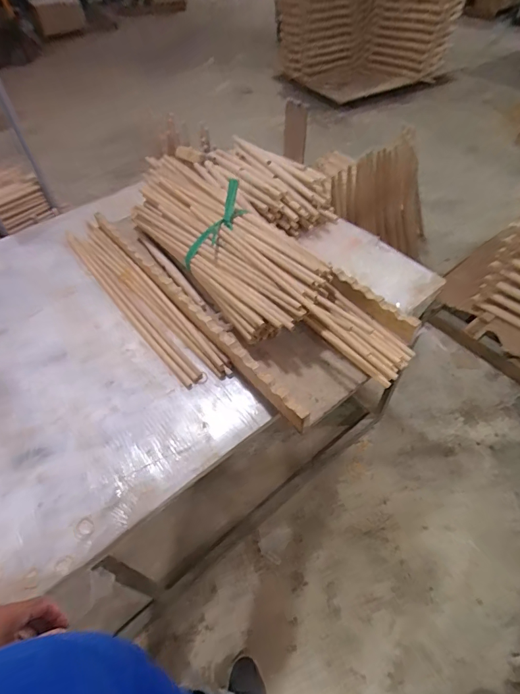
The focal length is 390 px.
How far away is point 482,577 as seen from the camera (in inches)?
49.41

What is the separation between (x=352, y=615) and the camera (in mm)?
1223

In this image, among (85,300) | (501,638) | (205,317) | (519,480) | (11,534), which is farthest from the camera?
(519,480)

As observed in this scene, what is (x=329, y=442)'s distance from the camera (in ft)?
5.098

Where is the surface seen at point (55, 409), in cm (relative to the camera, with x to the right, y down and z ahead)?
(-42.5, 13.1, 81.3)

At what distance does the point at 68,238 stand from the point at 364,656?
1527mm

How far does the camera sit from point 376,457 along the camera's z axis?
1.540 m

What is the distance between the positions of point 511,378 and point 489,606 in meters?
0.926

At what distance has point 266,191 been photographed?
111.1 centimetres

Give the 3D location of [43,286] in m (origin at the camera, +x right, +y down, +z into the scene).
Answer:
(-0.589, -0.165, 1.063)

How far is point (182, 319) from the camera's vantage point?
93.1cm

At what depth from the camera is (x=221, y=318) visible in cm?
93.5

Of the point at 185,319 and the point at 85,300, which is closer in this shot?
the point at 185,319

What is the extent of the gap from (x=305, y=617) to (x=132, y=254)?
3.975ft

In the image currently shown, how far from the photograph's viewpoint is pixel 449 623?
1193 millimetres

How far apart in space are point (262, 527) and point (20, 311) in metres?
1.028

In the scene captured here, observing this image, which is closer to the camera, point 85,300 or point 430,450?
point 85,300

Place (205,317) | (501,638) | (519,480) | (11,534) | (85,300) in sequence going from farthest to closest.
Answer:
1. (519,480)
2. (501,638)
3. (85,300)
4. (205,317)
5. (11,534)

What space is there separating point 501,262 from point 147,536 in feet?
5.836

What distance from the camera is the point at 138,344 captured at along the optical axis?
926 millimetres

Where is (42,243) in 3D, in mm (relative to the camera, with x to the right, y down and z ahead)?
(-636, -301, 1144)

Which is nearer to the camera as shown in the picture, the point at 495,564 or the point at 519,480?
the point at 495,564

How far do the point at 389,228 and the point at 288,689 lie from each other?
5.886ft
